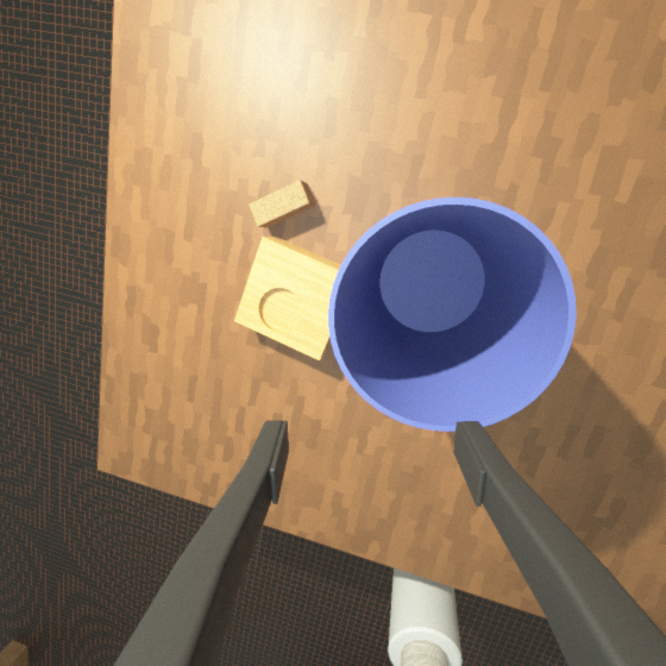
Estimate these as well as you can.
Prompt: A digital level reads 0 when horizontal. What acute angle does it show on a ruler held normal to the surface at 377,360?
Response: about 2°

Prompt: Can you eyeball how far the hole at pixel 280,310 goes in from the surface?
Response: about 0.6 cm

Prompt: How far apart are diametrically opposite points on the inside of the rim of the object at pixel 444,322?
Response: about 12.1 cm

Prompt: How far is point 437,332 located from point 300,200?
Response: about 19.1 cm

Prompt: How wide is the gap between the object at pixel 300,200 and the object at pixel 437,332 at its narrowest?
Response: about 8.5 cm

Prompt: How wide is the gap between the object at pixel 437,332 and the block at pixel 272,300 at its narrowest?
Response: about 1.5 cm

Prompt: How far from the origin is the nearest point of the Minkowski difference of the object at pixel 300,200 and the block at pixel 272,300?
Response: about 1.2 cm

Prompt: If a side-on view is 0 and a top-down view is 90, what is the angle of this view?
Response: about 72°

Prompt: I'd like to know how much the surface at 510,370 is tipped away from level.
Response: about 89°

